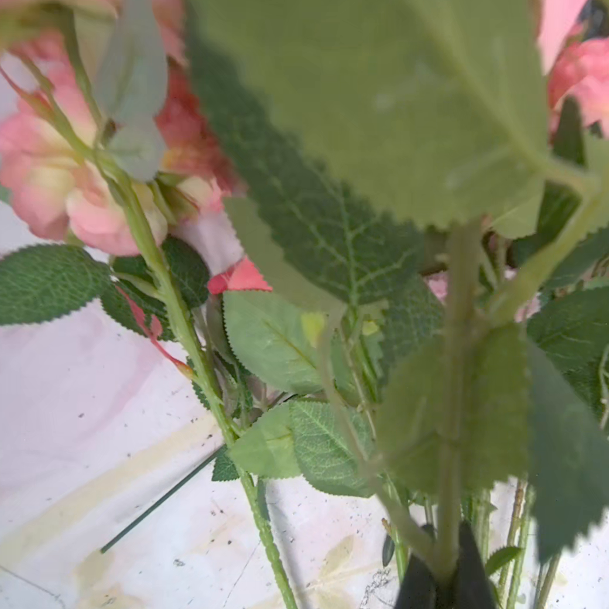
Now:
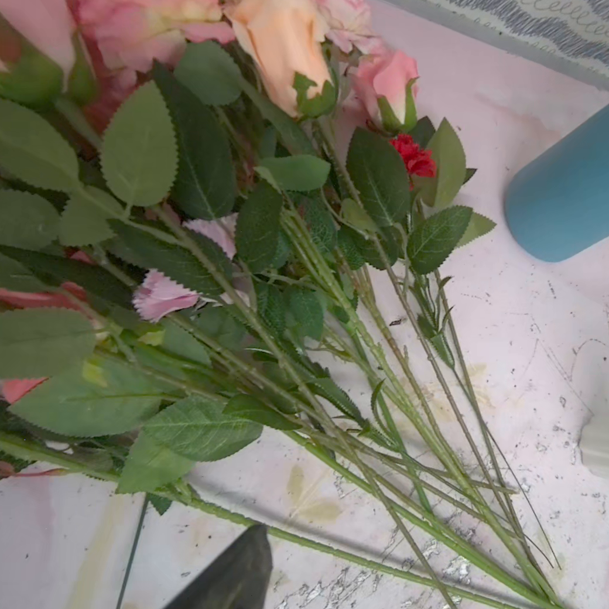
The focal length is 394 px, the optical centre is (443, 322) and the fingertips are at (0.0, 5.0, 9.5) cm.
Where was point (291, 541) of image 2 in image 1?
out of view
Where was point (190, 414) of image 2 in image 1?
[338, 427]
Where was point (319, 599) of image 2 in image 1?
out of view
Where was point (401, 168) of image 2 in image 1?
out of view
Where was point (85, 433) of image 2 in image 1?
[244, 358]
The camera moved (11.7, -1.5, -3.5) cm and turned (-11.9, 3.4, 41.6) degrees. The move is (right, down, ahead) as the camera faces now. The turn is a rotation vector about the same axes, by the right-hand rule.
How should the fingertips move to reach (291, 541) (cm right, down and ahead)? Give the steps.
Match in image 1: out of view, so can't triangulate
Depth by eye ≈ 27.3 cm
Right of the camera ≈ -10.5 cm
Down from the camera ≈ 14.2 cm
From the fingertips = (right, down, depth) − fingertips = (-10.5, 14.2, 27.3) − (0.0, 5.0, 9.5) = (-10.5, 9.2, 17.8) cm
Would closing now pinch that exact spot? no
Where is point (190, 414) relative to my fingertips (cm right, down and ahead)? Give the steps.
Match in image 1: (338, 427)
Lens distortion: small
Without the rotation = (338, 427) rotated by (11.9, -3.4, -41.6) degrees = (386, 399)
Disparity in x = 386 − 190 = 196 px
Pixels from centre = 386 − 443 = -57 px
Depth = (focal length × move right − pixels from centre × move ahead) / disparity = (394 × 11.7 − (-57) × (-3.5)) / 196 = (4609.8 − 199.5) / 196 = 4410.3 / 196 = 22.5 cm
Right of the camera ≈ -14.5 cm
Down from the camera ≈ 4.9 cm
From the fingertips = (right, down, depth) − fingertips = (-14.5, 4.9, 22.5) − (0.0, 5.0, 9.5) = (-14.5, -0.1, 13.0) cm
Would closing now pinch that exact spot? no
